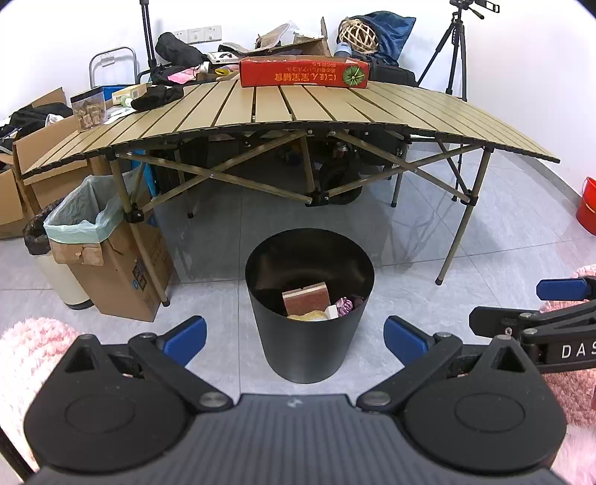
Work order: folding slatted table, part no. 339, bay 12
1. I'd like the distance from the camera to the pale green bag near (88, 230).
44.8 cm.
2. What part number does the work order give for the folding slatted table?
Part no. 339
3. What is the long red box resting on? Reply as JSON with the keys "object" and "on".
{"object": "long red box", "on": "slatted table"}
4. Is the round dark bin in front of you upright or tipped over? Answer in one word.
Upright
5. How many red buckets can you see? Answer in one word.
One
